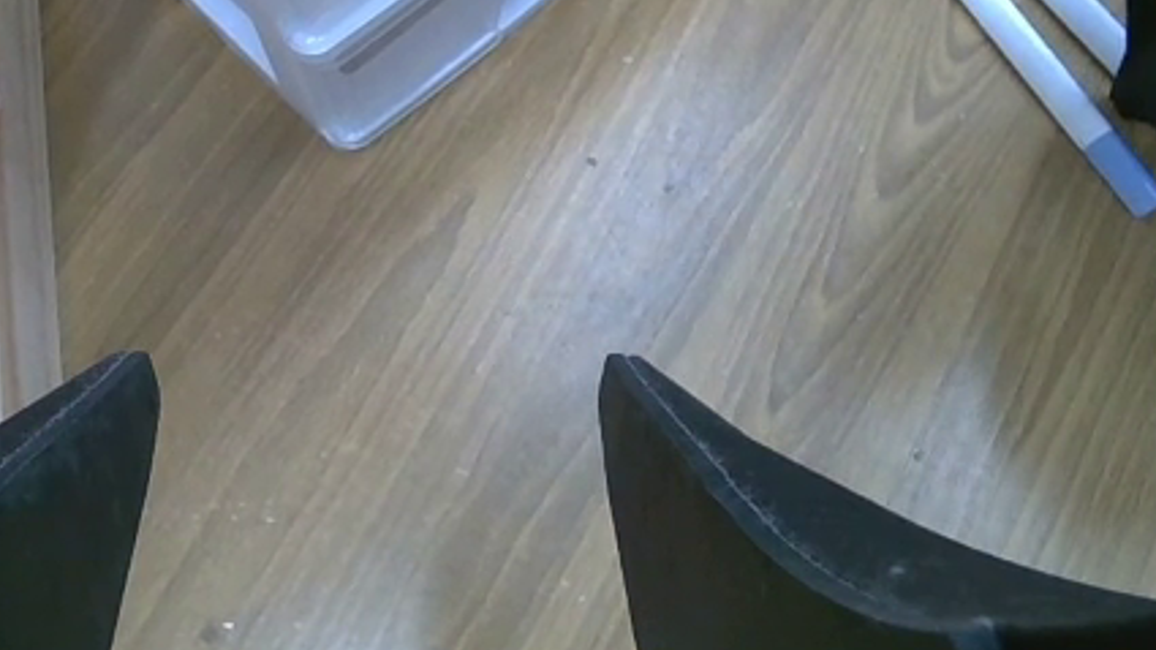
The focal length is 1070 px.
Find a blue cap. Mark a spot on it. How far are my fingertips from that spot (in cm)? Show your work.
Where the fingertips would meet: at (374, 381), depth ≈ 14.9 cm
Blue cap: at (1116, 164), depth ≈ 37.3 cm
Ahead = object depth - fingertip depth = 37.3 - 14.9 = 22.4 cm
Right of the fingertips ≈ 25.3 cm
Down from the fingertips ≈ -4.8 cm
Straight-line distance = sqrt(ahead^2 + right^2 + down^2) = sqrt(22.4^2 + 25.3^2 + (-4.8)^2) = 34.1 cm
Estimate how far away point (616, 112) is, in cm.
40.6
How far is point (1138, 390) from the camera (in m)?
0.35
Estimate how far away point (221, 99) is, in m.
0.42
